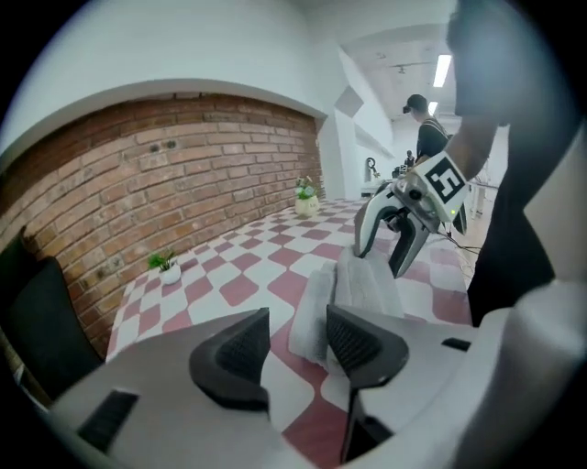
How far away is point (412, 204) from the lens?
16.8cm

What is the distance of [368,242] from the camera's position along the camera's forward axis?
184 mm

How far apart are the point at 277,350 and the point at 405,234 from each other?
250 millimetres

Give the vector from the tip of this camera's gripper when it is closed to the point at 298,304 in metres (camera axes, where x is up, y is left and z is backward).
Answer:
(-0.052, 0.005, -0.095)

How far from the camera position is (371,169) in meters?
2.163

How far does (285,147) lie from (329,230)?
712 millimetres

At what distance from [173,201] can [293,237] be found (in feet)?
1.685

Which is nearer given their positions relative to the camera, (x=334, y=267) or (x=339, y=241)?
(x=334, y=267)

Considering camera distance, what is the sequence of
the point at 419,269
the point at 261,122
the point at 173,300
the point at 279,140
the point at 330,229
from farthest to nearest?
the point at 279,140 → the point at 261,122 → the point at 330,229 → the point at 173,300 → the point at 419,269

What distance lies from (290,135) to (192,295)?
3.418 ft

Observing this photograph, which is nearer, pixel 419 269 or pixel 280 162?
pixel 419 269

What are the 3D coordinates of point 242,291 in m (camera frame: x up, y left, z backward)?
(-0.107, 0.105, -0.251)

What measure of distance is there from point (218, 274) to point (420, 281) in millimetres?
429

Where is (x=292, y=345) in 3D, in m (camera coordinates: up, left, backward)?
(-0.128, 0.005, -0.139)

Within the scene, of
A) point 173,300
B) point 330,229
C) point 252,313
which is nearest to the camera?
point 252,313

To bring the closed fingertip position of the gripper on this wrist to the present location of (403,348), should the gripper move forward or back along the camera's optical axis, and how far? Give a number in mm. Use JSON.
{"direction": "back", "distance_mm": 71}

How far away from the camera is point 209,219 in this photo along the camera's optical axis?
57.4 cm

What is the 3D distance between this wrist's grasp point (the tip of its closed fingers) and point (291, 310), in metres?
0.106

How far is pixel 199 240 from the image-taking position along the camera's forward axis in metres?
0.551

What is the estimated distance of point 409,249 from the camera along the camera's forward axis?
0.568 ft

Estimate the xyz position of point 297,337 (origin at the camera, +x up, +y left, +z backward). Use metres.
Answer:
(-0.118, -0.001, -0.142)

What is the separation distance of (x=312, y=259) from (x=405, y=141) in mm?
5817

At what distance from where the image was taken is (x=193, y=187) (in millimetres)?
496

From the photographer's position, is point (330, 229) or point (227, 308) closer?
point (227, 308)

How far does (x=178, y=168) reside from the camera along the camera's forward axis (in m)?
0.434

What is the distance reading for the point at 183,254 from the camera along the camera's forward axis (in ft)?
1.579

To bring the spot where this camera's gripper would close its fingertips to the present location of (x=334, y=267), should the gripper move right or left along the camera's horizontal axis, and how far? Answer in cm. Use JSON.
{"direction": "right", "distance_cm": 6.2}
